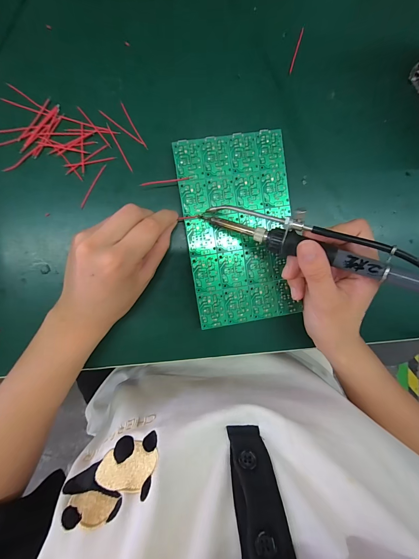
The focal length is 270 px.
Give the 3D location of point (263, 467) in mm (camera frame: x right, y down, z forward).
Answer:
(32, 113, 162)

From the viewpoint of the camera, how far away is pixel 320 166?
27.1 centimetres

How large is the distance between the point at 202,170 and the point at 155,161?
4.6 centimetres

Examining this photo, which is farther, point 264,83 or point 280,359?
point 280,359

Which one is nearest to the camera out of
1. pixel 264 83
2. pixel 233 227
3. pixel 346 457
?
pixel 346 457

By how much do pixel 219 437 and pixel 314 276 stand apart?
0.428 feet

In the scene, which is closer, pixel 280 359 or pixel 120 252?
pixel 120 252

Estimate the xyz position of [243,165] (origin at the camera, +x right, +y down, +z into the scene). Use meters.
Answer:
(0.032, -0.106, 0.250)

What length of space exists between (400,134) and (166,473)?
0.365 meters

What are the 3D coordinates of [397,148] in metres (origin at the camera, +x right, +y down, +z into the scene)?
(0.196, -0.137, 0.280)

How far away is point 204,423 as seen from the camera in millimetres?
181

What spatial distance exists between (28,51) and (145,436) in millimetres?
337

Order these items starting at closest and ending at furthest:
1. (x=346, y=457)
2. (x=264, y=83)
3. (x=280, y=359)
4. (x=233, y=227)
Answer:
(x=346, y=457), (x=233, y=227), (x=264, y=83), (x=280, y=359)

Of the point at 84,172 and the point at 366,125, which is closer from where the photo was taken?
the point at 84,172

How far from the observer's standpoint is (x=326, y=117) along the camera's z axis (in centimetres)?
26.7

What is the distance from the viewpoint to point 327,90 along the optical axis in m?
0.268

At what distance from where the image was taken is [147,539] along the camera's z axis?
13.5 centimetres

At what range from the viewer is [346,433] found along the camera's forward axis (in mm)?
187

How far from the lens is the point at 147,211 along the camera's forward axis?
0.218m

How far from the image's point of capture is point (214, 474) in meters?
0.162

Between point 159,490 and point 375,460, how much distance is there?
0.441 feet

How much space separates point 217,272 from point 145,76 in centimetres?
19.3

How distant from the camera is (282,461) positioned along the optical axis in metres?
0.165
